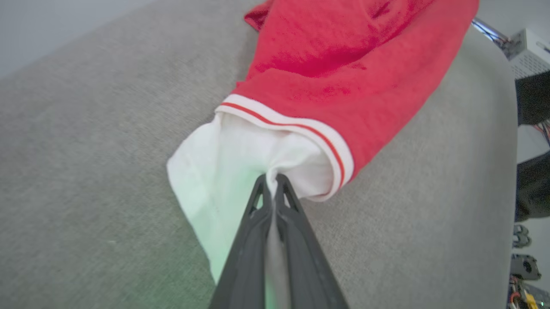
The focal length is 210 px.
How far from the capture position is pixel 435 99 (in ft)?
0.854

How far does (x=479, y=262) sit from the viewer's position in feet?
0.595

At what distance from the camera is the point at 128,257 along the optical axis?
124 mm

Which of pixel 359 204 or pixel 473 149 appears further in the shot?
pixel 473 149

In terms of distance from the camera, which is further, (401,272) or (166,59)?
(166,59)

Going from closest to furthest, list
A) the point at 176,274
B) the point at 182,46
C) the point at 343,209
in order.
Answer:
the point at 176,274, the point at 343,209, the point at 182,46

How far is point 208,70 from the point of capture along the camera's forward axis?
20.7 cm

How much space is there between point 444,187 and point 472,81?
0.220m

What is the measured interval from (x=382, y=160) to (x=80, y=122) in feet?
0.844

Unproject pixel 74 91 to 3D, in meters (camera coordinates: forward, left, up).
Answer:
(0.174, 0.171, 0.049)

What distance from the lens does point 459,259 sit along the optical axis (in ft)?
0.579

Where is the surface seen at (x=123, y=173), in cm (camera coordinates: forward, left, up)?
(14.7, 10.6, -1.8)

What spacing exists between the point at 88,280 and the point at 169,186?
0.220 ft

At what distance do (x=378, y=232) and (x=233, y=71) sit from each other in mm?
195

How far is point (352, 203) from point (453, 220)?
0.357 ft

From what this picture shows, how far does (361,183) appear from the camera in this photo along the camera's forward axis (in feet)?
0.592

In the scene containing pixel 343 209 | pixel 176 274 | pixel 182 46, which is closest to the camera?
pixel 176 274

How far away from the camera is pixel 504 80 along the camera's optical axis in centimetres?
34.5

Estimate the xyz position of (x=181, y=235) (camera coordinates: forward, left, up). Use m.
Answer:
(0.135, 0.060, -0.056)

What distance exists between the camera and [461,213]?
0.197 meters

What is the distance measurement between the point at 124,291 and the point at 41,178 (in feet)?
0.322

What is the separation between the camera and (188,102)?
0.607 feet
